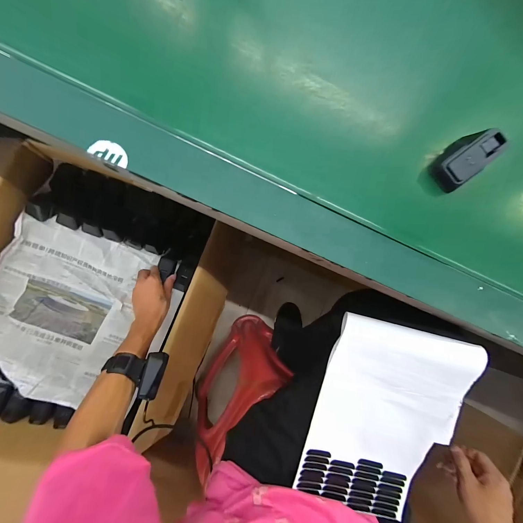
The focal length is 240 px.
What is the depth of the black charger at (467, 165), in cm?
27.8
